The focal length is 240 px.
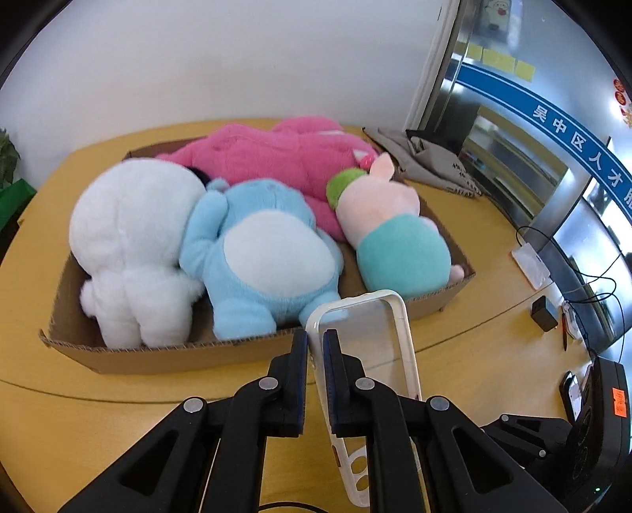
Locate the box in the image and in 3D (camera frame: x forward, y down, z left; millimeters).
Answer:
[166,357], at (150, 64, 110)

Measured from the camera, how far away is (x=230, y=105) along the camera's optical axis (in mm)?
618

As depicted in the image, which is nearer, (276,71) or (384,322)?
(384,322)

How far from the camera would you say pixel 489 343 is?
287mm

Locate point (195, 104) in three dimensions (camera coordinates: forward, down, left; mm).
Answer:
(570, -537, 374)

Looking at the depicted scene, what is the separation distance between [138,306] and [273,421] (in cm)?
17.2

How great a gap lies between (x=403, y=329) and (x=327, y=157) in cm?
24.6

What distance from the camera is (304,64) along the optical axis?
568 millimetres

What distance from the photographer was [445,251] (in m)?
0.235

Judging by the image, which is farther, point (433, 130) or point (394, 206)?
point (433, 130)

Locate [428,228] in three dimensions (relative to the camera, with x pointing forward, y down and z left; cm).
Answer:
(24.0, -4.7, -12.5)

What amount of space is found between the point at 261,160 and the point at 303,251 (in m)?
0.150

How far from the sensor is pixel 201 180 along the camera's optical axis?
0.250 m

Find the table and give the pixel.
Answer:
(474, 347)

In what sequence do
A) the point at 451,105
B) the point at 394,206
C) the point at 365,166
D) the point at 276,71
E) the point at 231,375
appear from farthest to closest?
the point at 451,105 > the point at 276,71 > the point at 365,166 > the point at 394,206 > the point at 231,375

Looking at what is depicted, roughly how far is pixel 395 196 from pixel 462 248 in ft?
0.882

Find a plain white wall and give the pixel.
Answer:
(221, 59)

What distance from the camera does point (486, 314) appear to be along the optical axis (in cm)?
32.2

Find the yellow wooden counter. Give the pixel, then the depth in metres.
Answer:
(486, 284), 0.368 metres

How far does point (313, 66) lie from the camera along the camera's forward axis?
0.579m

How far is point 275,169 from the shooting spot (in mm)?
283
